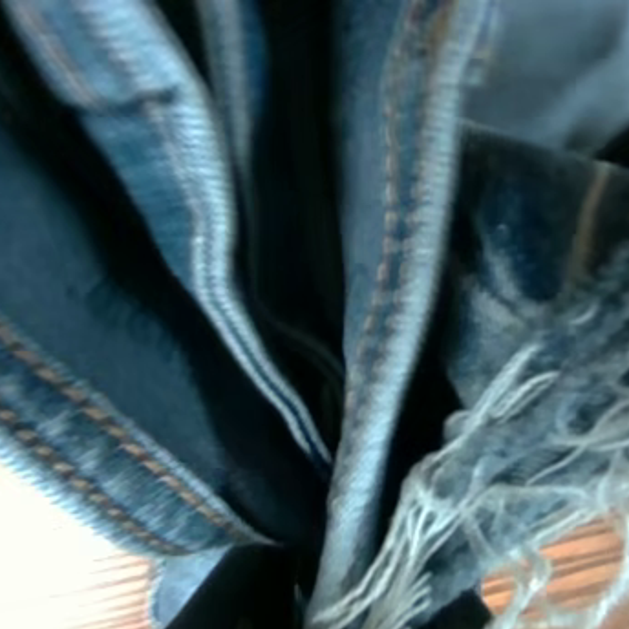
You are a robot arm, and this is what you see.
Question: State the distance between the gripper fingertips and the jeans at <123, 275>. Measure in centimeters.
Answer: 17.5 centimeters.

